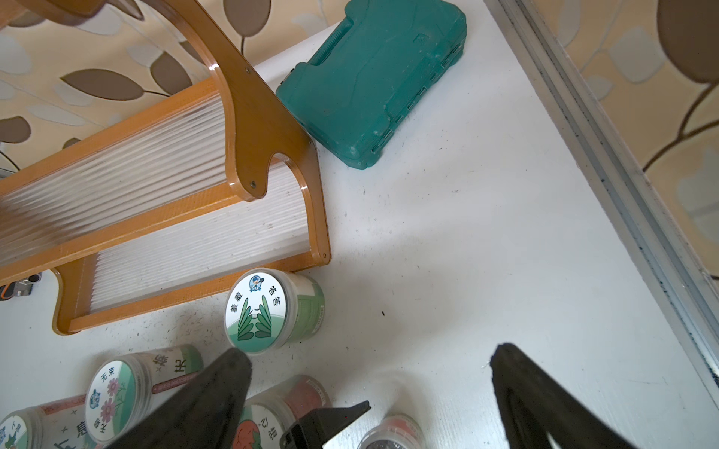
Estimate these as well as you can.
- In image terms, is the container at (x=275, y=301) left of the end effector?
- yes
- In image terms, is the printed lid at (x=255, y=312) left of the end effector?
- yes
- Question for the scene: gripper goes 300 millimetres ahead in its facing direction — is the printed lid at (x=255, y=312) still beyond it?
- no
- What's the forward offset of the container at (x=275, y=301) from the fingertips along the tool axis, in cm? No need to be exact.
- 14 centimetres
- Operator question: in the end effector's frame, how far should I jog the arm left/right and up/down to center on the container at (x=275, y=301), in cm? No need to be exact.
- left by 10 centimetres and down by 10 centimetres
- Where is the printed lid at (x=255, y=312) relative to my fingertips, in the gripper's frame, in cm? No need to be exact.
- left by 12 centimetres, down by 12 centimetres and forward by 14 centimetres
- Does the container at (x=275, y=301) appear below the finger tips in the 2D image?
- no
